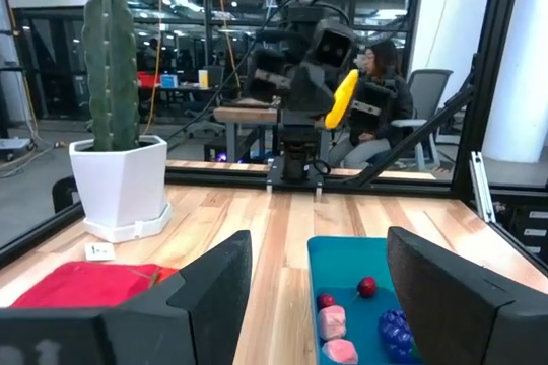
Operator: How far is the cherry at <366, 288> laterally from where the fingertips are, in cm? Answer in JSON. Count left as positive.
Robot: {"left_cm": -8.4}
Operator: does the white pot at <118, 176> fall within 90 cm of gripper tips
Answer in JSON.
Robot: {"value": true}
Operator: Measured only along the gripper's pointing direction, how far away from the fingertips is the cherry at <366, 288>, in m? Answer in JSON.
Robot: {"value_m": 0.232}
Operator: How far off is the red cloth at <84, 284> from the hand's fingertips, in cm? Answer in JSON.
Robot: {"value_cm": 39.6}
